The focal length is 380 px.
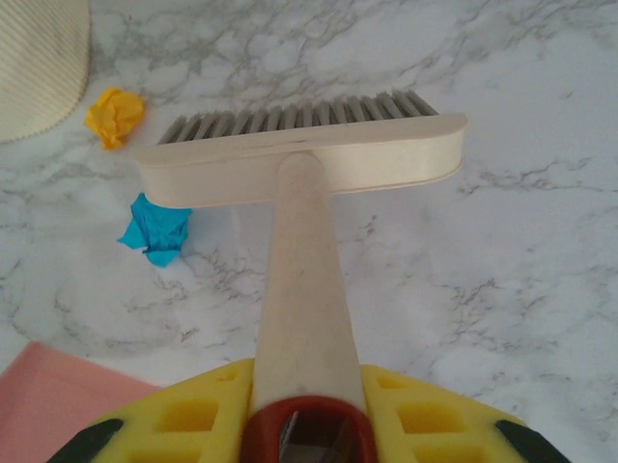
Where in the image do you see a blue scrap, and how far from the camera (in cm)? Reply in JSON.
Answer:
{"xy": [154, 230], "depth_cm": 26.2}

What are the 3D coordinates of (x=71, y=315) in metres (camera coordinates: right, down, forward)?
(-0.176, 0.061, 0.281)

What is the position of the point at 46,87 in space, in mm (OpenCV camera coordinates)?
(-194, -109, 278)

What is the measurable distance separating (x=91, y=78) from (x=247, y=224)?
7.29 inches

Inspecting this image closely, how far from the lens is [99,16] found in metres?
0.323

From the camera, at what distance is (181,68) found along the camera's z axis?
0.309m

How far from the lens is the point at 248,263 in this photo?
0.277 m

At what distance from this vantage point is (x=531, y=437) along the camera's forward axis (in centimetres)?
6.0

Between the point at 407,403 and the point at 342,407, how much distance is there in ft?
0.041

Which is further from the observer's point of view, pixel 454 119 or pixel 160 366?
pixel 160 366

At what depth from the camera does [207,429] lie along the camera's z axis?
0.240 feet

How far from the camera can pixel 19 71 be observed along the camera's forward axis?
0.838 ft

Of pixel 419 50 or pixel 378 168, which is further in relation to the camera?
pixel 419 50

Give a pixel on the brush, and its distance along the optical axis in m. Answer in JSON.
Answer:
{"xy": [299, 164], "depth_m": 0.151}

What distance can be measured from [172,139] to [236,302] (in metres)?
0.127

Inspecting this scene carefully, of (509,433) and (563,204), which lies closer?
(509,433)

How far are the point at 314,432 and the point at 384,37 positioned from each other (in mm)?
306

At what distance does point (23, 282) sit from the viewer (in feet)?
0.944

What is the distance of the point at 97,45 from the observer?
0.318m
